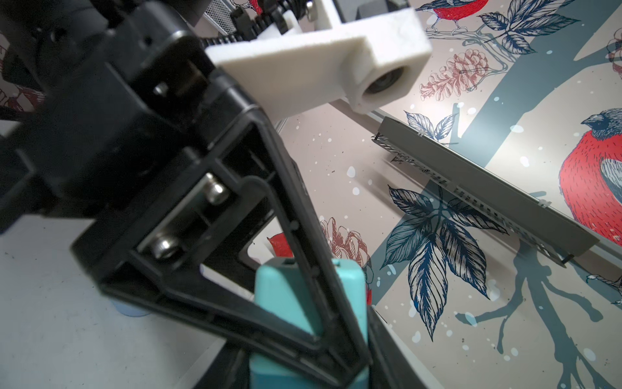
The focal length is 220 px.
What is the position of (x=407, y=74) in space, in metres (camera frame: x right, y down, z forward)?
(0.042, -0.047, 0.094)

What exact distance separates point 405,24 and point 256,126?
7.0 centimetres

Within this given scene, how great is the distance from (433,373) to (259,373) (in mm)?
667

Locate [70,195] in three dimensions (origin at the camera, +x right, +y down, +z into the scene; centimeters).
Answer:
(-5.9, 0.1, 5.3)

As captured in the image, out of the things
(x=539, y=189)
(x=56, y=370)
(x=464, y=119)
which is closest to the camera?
(x=56, y=370)

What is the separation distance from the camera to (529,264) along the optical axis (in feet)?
1.579

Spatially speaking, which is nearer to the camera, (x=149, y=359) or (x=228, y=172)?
(x=228, y=172)

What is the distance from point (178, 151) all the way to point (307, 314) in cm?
6.2

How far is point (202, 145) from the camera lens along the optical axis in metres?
0.064

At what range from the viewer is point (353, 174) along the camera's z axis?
70.4 cm

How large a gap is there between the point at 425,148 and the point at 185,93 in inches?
19.36

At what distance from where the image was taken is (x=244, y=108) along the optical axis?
0.063 meters

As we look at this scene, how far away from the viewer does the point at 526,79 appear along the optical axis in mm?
527

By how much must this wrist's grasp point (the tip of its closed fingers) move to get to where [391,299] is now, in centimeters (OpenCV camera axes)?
(22.5, 23.0, 50.6)

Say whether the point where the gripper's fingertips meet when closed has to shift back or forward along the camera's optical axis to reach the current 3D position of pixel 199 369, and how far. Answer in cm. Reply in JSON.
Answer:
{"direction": "forward", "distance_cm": 14.1}

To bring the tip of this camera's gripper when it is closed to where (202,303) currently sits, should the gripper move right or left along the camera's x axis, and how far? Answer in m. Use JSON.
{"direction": "left", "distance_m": 0.031}

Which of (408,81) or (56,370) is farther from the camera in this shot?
(56,370)

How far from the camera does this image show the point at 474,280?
0.524m

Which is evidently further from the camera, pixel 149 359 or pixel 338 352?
pixel 149 359

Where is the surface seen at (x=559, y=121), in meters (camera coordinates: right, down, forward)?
(0.561, -0.147, 0.489)

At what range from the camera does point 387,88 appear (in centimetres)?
10.2

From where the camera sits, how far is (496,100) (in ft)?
1.806

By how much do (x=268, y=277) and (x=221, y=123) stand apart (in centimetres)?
4.9

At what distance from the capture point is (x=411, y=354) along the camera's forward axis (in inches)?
20.52

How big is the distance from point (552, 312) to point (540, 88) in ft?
1.529

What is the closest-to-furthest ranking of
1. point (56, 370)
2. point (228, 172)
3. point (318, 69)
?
point (228, 172) → point (318, 69) → point (56, 370)

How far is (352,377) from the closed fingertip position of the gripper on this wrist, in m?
0.032
